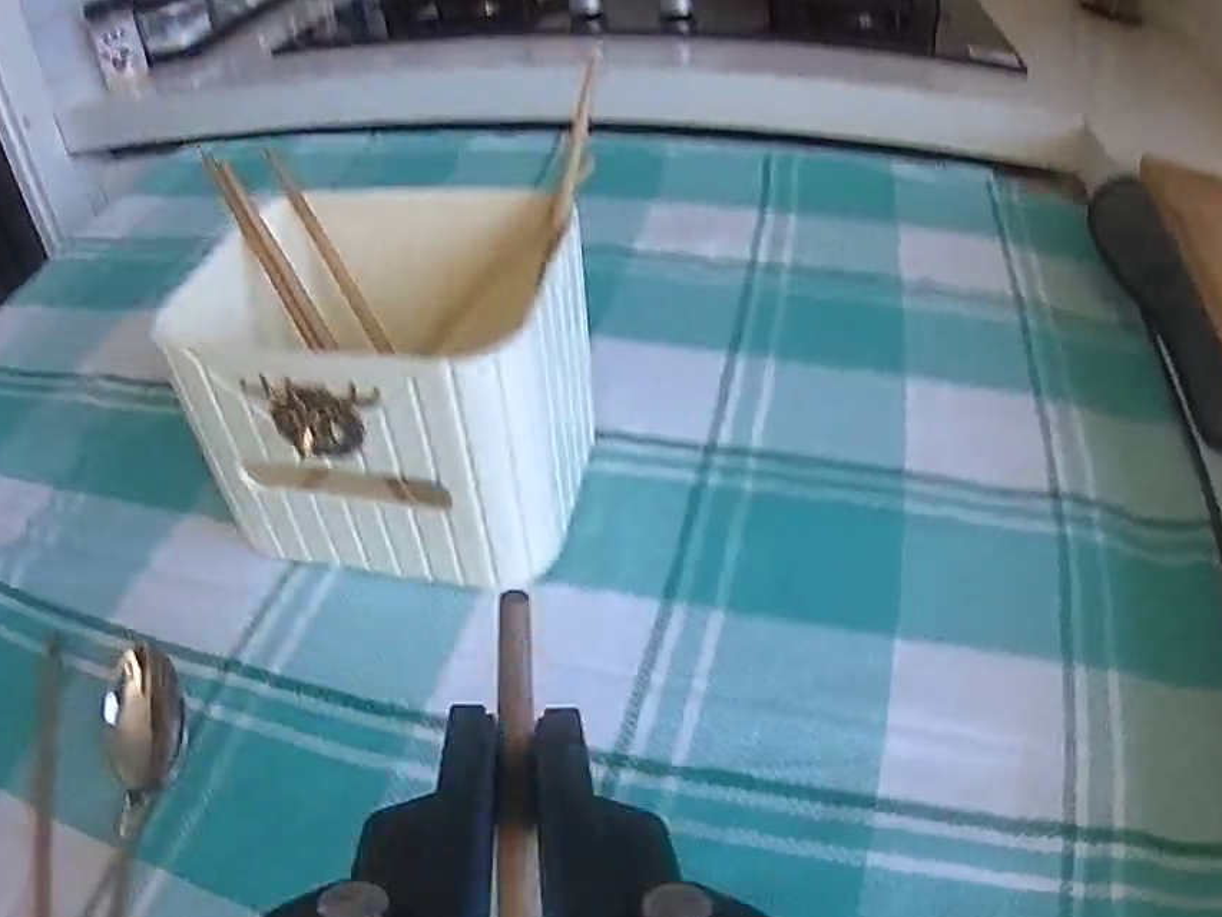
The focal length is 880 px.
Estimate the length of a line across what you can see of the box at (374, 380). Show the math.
Actual size: about 17.7 cm
Edge pixels: (374, 191), (374, 570)
Apparent size = 570 - 191 = 379 px
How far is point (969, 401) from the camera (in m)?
0.428
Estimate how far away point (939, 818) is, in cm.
27.9
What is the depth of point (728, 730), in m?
0.322
